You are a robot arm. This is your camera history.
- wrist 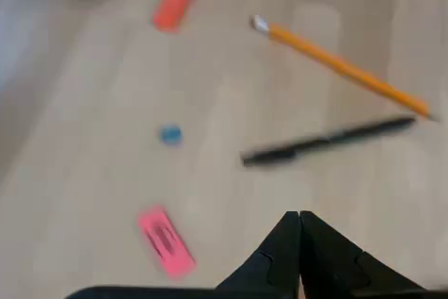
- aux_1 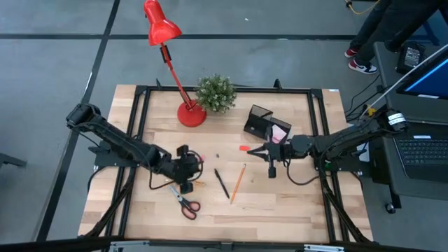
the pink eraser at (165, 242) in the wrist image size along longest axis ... 5.4 centimetres
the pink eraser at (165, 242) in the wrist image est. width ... 2.1 centimetres
